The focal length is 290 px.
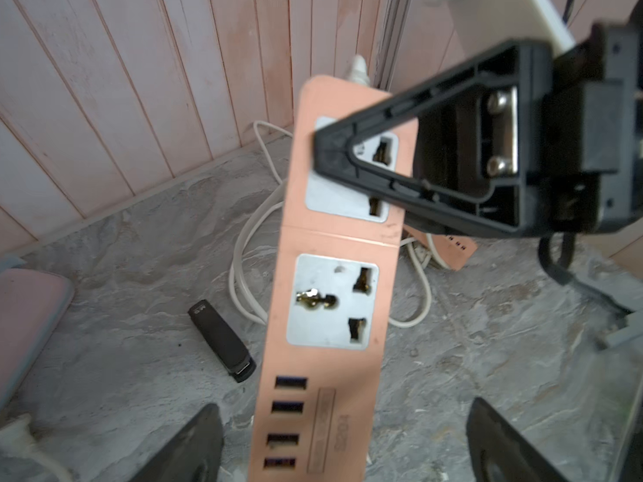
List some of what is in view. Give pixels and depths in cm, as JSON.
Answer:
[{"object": "power strip", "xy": [332, 250], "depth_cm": 10.9}]

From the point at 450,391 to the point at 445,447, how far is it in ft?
0.194

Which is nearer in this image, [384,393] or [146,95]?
[384,393]

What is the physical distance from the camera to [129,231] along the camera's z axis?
0.457m

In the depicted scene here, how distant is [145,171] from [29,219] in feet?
0.502

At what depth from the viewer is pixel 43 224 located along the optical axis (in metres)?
0.441

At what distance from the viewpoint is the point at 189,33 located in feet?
1.417

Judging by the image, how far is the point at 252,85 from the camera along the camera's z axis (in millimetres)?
544

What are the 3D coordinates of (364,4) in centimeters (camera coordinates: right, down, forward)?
(8.9, -44.9, 59.6)

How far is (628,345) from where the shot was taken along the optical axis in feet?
1.341

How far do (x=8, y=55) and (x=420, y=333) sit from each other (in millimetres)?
556

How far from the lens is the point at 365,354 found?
0.114 m

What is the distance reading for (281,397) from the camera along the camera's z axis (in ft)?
0.365

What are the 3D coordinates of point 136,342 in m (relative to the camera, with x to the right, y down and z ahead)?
(-0.223, 0.117, 0.374)

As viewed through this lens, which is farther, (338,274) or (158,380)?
(158,380)

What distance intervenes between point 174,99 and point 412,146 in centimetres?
47.4

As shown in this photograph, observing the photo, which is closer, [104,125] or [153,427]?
[153,427]

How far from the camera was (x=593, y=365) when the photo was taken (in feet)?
1.277
